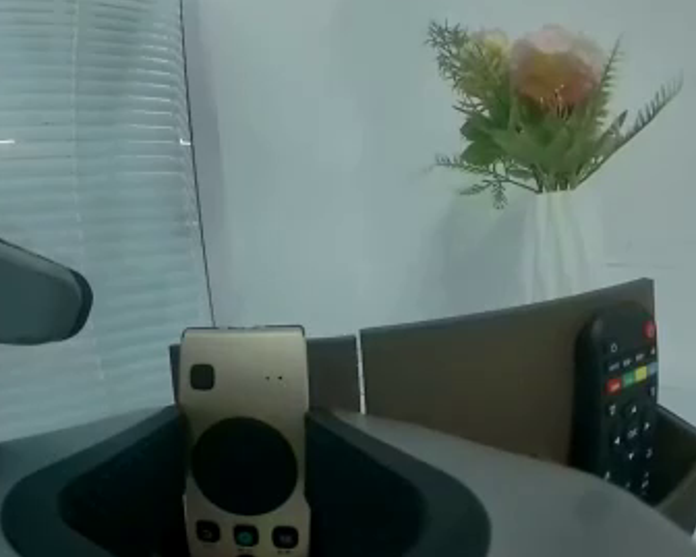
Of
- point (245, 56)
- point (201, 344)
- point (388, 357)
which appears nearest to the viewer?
point (201, 344)

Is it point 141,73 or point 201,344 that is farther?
point 141,73

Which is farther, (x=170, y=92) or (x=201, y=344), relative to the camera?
(x=170, y=92)

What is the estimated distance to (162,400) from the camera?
0.36 metres

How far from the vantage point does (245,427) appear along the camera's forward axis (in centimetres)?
9.3

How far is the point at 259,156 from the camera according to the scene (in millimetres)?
428

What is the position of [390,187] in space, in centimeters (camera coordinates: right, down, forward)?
(6.3, -12.7, 44.3)

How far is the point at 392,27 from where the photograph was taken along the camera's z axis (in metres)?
0.41

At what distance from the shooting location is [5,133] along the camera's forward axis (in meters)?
0.20

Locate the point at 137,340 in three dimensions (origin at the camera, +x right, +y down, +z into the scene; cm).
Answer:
(-26.3, 8.6, 33.6)

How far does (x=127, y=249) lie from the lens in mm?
322

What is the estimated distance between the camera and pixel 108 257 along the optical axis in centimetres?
30.5

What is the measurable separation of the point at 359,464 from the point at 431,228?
401mm

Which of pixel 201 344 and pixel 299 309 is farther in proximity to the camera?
pixel 299 309

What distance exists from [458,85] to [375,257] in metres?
0.26

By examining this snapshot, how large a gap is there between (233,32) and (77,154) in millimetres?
315

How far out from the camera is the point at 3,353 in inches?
8.18

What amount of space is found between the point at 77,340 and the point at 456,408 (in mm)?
390

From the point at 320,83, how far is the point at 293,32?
0.11 m

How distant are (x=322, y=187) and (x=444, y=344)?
0.36 metres

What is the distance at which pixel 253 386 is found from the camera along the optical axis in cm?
9.6

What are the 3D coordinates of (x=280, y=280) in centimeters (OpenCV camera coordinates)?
(-9.6, 0.4, 44.8)

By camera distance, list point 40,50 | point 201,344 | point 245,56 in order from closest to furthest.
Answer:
point 201,344
point 40,50
point 245,56
